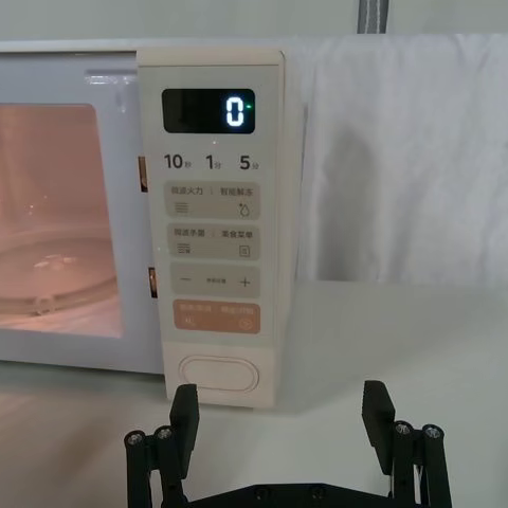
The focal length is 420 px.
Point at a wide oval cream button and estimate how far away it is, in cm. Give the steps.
Position in the image: (221, 373)
Opposite edges: (179, 371), (259, 376)
Size in pixels = √((259 − 179)² + (376 − 371)²) = 80 px
Real size ≈ 5.7 cm
Depth = focal length × real size / size in pixels = 420 × 5.7 / 80 = 29.9 cm
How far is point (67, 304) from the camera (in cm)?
37.7
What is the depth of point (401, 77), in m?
0.53
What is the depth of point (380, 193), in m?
0.58
